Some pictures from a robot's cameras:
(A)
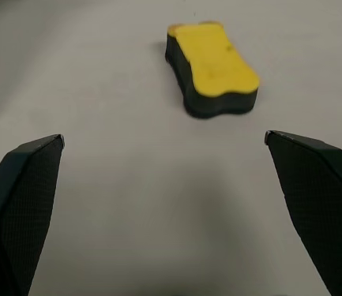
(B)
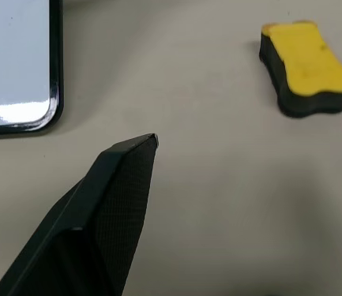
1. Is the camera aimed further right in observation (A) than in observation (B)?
Yes.
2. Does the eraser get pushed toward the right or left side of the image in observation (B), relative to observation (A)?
Right.
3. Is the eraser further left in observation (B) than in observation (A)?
No.
